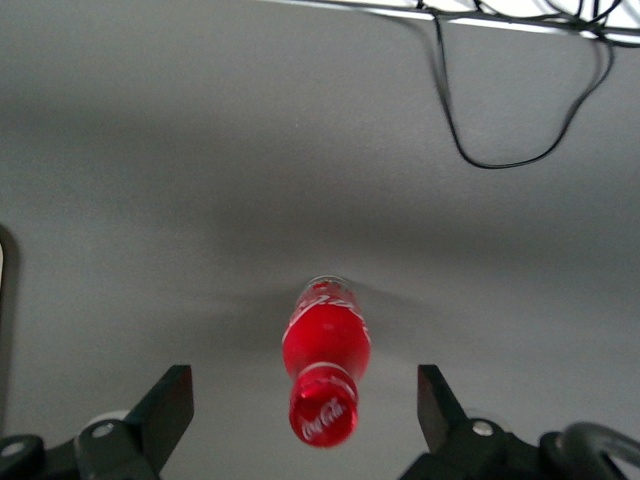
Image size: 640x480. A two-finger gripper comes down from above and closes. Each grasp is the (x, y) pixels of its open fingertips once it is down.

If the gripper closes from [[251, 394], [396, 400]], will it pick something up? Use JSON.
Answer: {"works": true}

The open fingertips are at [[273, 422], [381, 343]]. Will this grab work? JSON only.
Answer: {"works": true}

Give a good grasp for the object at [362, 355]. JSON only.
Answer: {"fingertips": [[269, 365], [379, 362]]}

